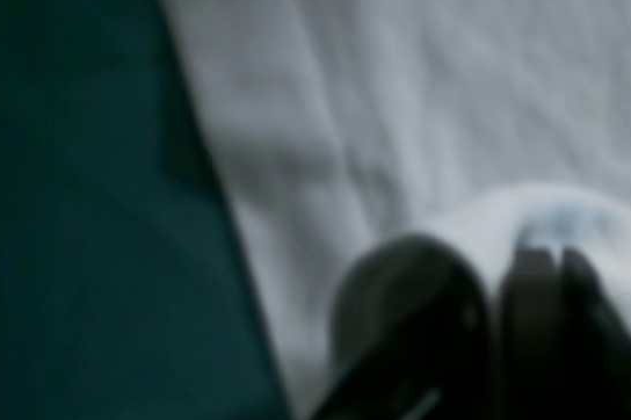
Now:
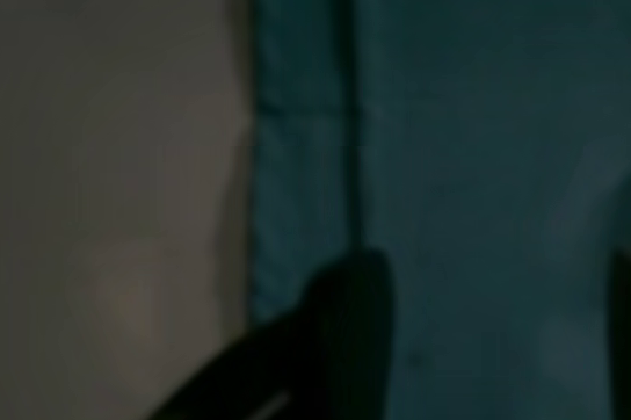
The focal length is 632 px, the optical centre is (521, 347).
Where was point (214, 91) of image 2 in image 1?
out of view
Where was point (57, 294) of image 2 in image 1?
out of view
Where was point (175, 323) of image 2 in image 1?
out of view
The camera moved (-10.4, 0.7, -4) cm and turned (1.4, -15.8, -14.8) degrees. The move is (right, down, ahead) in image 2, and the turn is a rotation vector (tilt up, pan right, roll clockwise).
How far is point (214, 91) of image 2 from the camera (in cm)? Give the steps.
Same point in image 1: out of view, so can't triangulate
Depth by eye ≈ 18.7 cm
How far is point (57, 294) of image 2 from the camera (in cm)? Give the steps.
Same point in image 1: out of view, so can't triangulate
Depth by eye ≈ 18.9 cm
